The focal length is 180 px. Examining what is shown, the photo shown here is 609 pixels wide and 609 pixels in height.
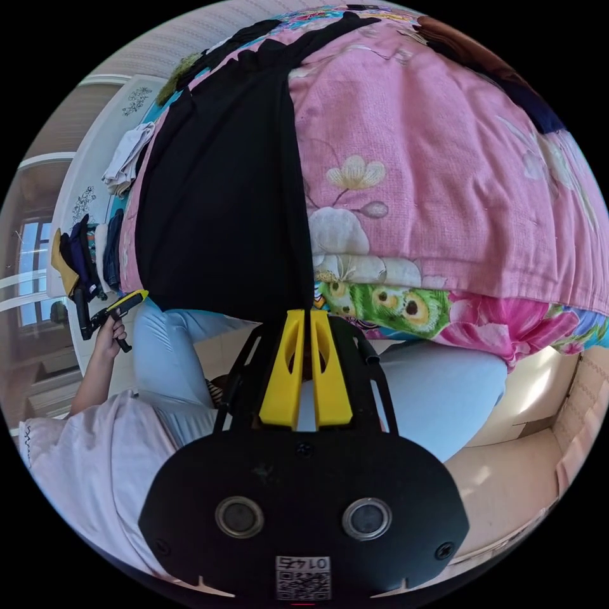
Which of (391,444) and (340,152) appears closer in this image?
(391,444)

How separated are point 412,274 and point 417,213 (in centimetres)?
5.3

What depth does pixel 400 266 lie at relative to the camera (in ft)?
0.457

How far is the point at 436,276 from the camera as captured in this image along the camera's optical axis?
0.128 metres

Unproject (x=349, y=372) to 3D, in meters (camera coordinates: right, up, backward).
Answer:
(0.020, -0.028, -0.075)

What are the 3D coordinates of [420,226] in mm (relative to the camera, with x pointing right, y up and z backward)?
(95, 67, -117)

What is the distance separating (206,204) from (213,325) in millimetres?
473

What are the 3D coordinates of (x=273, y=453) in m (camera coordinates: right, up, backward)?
(-0.009, -0.043, -0.043)

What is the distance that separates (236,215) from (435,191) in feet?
0.704

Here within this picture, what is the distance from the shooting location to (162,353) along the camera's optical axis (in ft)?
1.339

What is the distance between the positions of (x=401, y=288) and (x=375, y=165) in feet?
0.366

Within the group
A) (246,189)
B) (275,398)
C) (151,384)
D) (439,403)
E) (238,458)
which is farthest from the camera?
(151,384)

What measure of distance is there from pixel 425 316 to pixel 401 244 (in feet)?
0.241

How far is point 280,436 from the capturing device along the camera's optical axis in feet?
0.155

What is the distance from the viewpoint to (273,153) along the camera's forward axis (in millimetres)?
149

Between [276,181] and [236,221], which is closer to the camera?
[276,181]

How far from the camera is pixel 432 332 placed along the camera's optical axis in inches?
5.85

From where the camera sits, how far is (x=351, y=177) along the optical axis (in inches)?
4.84

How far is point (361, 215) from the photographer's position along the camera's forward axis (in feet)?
0.434

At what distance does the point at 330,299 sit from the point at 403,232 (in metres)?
0.097

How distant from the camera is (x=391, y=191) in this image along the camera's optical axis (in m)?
0.116

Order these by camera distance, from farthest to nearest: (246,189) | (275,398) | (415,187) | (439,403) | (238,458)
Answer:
(246,189)
(439,403)
(415,187)
(275,398)
(238,458)

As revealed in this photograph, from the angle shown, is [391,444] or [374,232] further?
[374,232]
